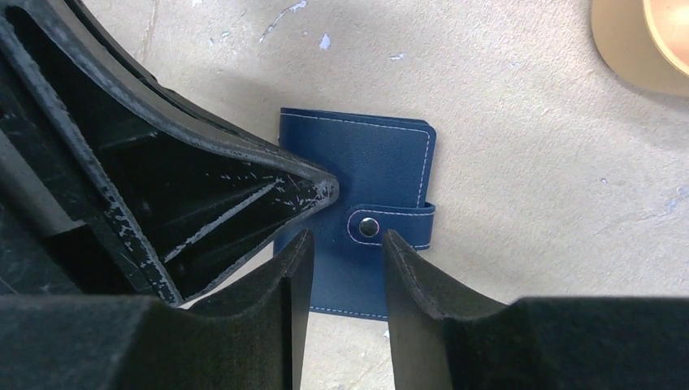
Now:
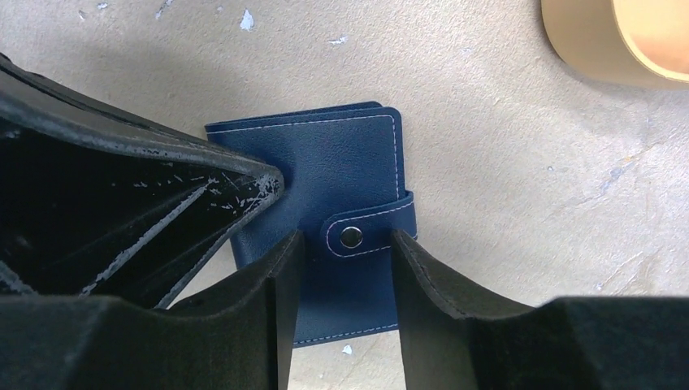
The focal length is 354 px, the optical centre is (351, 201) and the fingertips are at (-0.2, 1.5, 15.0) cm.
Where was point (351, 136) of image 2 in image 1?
[390, 143]
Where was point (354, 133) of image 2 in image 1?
[393, 140]
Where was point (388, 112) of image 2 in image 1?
[425, 129]
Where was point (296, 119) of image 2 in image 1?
[347, 118]
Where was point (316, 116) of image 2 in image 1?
[364, 119]
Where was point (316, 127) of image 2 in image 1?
[363, 128]
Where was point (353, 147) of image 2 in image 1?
[389, 152]
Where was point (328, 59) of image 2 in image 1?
[388, 72]
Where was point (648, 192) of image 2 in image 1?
out of view
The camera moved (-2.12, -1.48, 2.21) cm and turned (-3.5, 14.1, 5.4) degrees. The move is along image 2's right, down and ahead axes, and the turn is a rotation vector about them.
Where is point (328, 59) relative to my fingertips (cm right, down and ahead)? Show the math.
In image 1: (388, 72)
Lens distortion: small
Without the rotation = (388, 72) rotated by (3.5, -14.1, -5.4) degrees = (286, 47)
Parallax in x = 286 - 328 = -42 px
Pixels from centre = 286 - 351 = -65 px
Depth = (focal length × move right - pixels from centre × move ahead) / parallax = (354 × (-2.12) - (-65) × 2.21) / (-42) = (-750.48 - (-143.65)) / (-42) = -606.83 / (-42) = 14.4 cm
Right of the camera = (x - centre x) × depth / focal length = (328 - 351) × 14.4 / 354 = -0.9 cm
Down from the camera = (y - centre y) × depth / focal length = (59 - 201) × 14.4 / 354 = -5.8 cm
Offset = (right, down, depth) - fingertips = (-0.9, -5.8, 14.4) - (-0.2, 1.5, 15.0) = (-0.7, -7.3, -0.6) cm
Between the fingers? no
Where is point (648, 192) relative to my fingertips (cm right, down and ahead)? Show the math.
In image 1: out of view, so can't triangulate
Depth ≈ 18.1 cm
Right of the camera ≈ 15.5 cm
Down from the camera ≈ -0.5 cm
Offset = (right, down, depth) - fingertips = (15.5, -0.5, 18.1) - (-0.2, 1.5, 15.0) = (15.7, -2.0, 3.1) cm
Between the fingers? no
